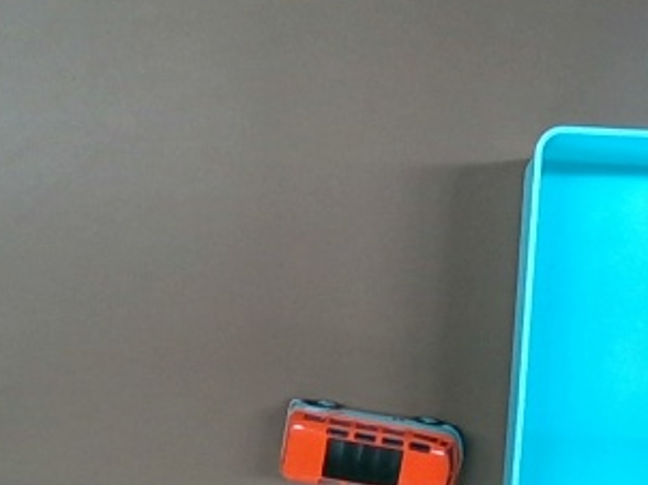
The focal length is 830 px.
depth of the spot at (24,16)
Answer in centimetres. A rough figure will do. 59 cm
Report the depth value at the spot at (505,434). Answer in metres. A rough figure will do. 0.57 m
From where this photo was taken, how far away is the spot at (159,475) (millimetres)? 596 mm
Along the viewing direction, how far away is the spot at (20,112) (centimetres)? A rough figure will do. 60 cm
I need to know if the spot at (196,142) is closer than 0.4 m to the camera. no
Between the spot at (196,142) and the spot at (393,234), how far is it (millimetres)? 148 mm
